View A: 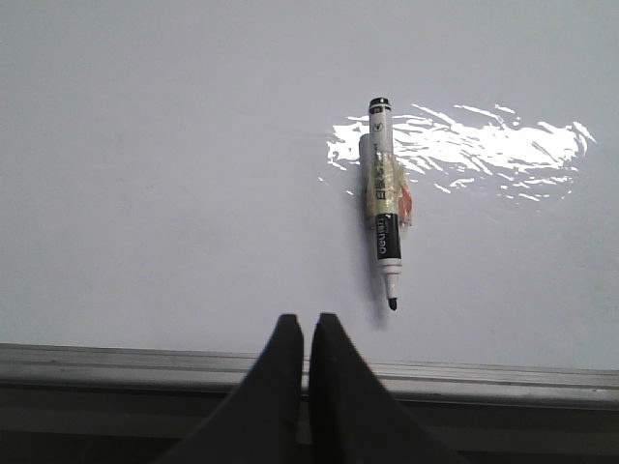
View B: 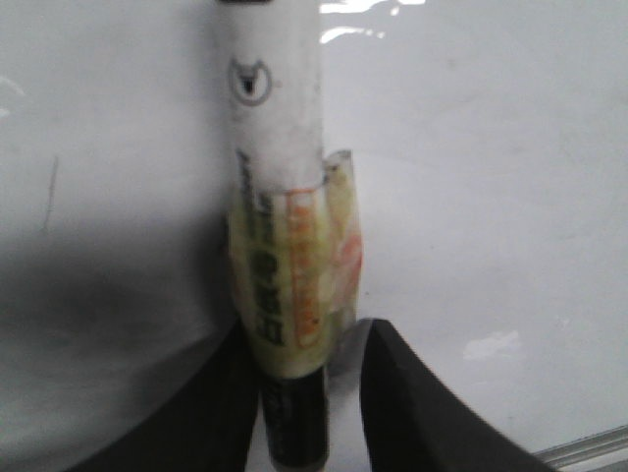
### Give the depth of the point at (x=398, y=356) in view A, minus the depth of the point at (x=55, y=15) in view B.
7.9in.

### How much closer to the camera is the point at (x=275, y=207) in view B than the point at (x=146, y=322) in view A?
8.3in.

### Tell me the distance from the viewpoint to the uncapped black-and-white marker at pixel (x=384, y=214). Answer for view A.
~11.4in.

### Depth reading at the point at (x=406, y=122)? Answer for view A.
~13.4in.

